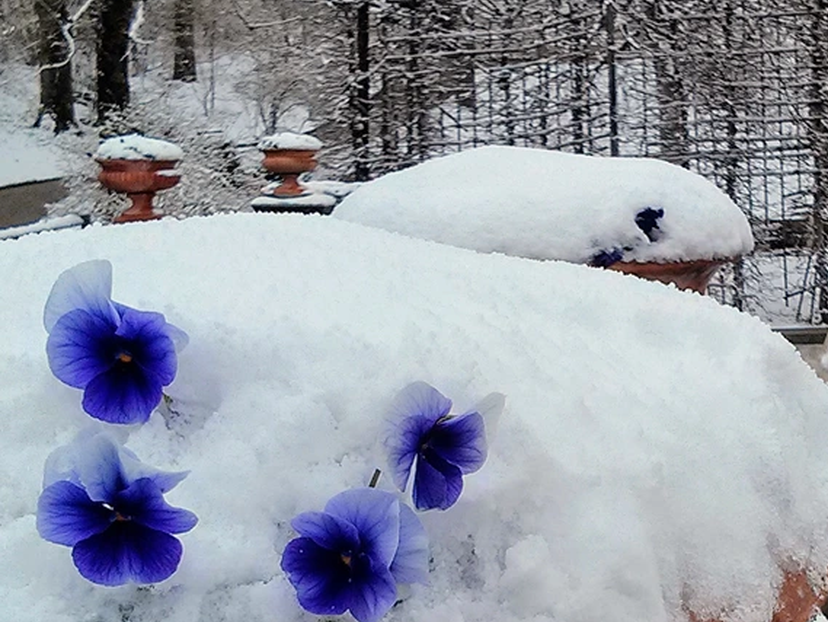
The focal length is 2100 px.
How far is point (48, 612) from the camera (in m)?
2.165
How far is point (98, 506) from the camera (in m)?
2.154
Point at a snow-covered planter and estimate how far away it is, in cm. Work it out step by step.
Location: (563, 210)
Edge pixels: (355, 190), (750, 230)
Size in pixels = √((750 − 355)² + (230 − 190)²) = 397 px
Real size ≈ 72.5 cm
Distance = focal length × real size / size in pixels = 2100 × 72.5 / 397 = 383.5 cm
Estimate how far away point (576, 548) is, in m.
2.259
